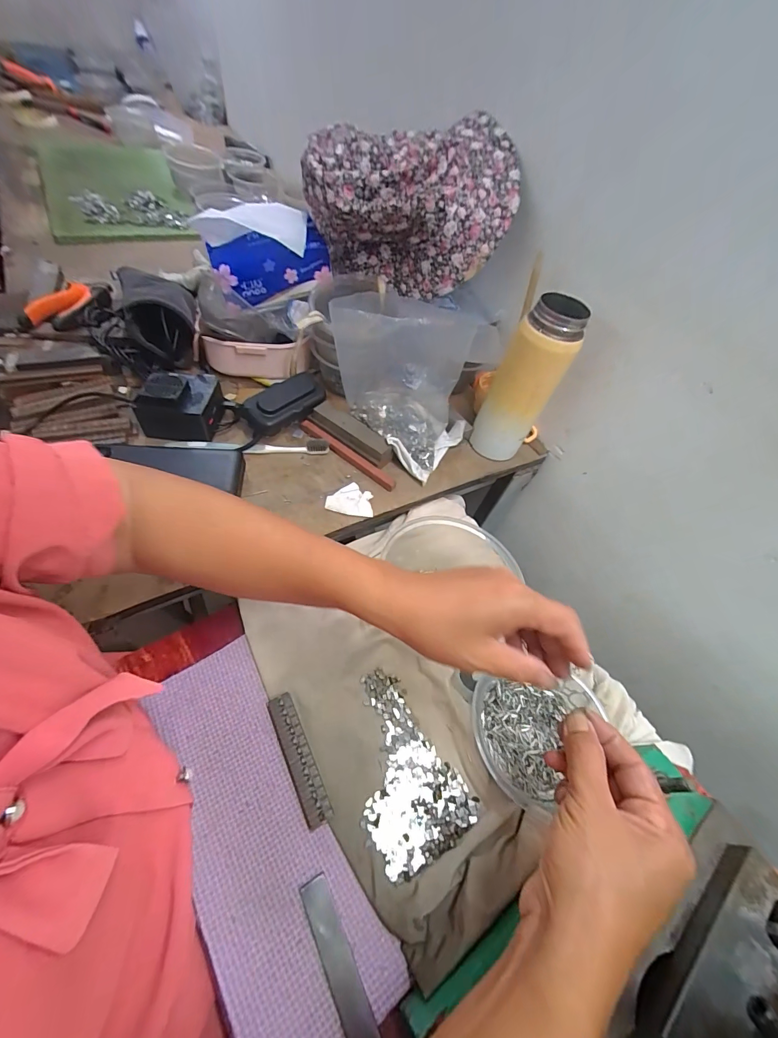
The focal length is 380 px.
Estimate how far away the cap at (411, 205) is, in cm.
46.2
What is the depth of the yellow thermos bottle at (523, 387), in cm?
45.0
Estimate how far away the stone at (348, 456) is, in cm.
46.7
